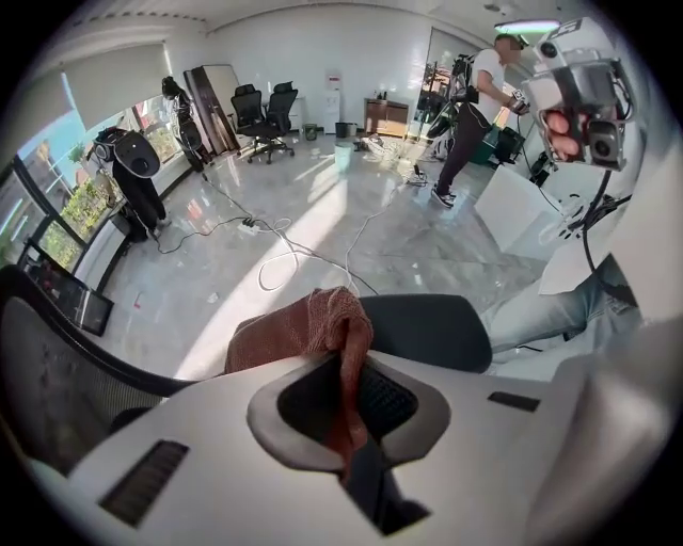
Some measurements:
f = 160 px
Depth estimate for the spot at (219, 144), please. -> 2258 mm
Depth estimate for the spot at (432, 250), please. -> 1136 mm
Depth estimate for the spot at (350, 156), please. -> 1611 mm
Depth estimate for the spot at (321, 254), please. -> 1092 mm
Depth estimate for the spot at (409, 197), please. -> 1493 mm
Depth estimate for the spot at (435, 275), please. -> 1020 mm
